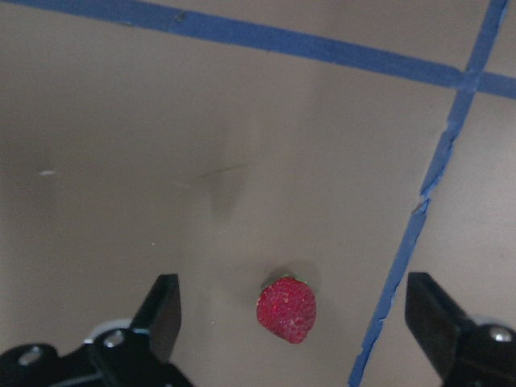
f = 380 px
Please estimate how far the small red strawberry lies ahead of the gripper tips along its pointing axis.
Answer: Close to 2.8cm.
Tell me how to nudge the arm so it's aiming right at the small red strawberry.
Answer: Go 0.1cm left and 2.6cm down.
